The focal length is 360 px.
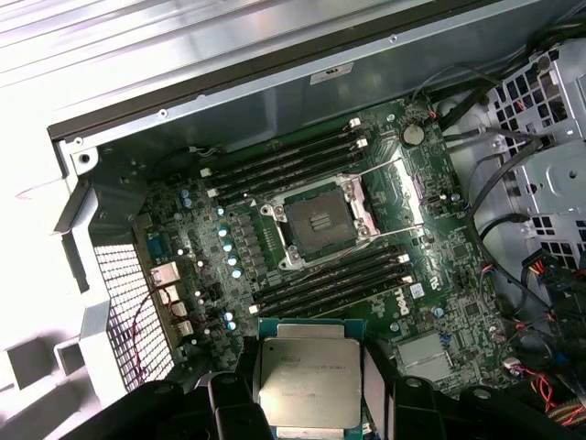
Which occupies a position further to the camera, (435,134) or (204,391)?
(435,134)

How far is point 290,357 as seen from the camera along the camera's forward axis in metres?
0.15

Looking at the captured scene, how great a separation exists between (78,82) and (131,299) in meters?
0.25

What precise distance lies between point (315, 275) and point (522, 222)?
21.5 centimetres

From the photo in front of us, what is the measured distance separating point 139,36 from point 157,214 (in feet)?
0.63

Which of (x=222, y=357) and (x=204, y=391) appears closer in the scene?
(x=204, y=391)

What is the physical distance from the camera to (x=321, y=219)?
0.35 m

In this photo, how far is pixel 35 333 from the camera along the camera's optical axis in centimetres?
36.2

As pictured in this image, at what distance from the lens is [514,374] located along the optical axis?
35.4 centimetres

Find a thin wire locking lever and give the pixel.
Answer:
(376,168)

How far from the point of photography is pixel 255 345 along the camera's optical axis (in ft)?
0.47

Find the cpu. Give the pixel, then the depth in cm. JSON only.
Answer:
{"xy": [307, 379], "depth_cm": 14.8}

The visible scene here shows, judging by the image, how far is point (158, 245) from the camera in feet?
1.12

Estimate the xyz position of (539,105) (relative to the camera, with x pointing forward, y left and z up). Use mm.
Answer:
(308, -213, 104)

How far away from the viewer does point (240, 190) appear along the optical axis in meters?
0.35

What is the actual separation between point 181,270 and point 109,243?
0.09m

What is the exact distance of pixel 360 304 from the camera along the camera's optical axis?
35.3 centimetres

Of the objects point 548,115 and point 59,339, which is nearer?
point 548,115

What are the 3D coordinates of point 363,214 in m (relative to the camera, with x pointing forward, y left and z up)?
(0.343, -0.069, 0.012)
